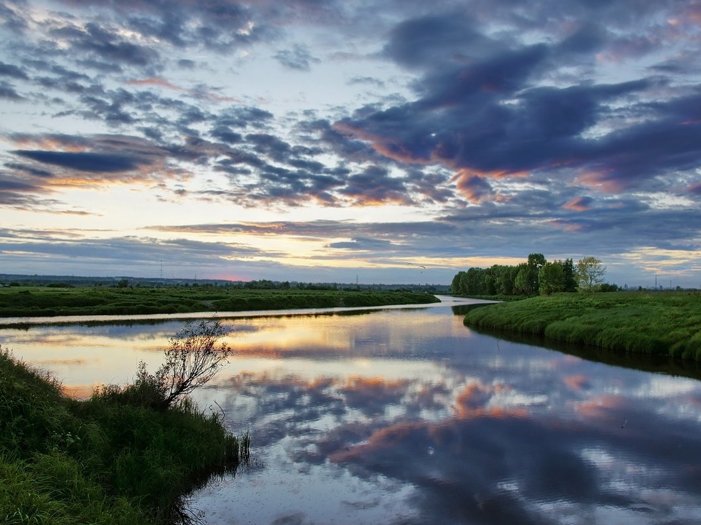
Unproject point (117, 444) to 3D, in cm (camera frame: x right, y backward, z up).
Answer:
(-545, -1198, -427)

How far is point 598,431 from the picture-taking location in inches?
696

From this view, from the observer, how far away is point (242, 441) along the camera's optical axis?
14.7 m

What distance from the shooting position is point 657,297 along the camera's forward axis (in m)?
54.3

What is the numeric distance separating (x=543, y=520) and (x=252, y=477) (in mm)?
6739

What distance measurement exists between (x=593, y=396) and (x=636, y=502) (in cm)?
1245

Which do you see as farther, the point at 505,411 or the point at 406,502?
the point at 505,411

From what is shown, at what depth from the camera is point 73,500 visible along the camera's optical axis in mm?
8466

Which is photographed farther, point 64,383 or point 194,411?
point 64,383

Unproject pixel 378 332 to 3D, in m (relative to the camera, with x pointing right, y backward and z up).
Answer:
(2.73, -49.94, -6.91)

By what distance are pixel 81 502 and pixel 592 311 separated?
50866 mm

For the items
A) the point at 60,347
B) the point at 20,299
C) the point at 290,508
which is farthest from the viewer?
the point at 20,299

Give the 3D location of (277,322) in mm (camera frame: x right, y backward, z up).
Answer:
(-8810, -61714, -7337)

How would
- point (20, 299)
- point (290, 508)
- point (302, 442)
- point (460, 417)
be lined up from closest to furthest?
point (290, 508) → point (302, 442) → point (460, 417) → point (20, 299)

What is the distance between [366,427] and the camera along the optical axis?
680 inches

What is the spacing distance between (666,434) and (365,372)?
14401 mm

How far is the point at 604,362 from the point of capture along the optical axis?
32.6 metres

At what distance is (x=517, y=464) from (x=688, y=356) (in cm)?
2421

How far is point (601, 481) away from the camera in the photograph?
13.0m

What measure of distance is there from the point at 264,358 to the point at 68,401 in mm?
19013

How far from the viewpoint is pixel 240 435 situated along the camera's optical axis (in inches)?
616

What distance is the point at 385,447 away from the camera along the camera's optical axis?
15.3 metres

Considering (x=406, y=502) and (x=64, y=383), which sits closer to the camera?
(x=406, y=502)
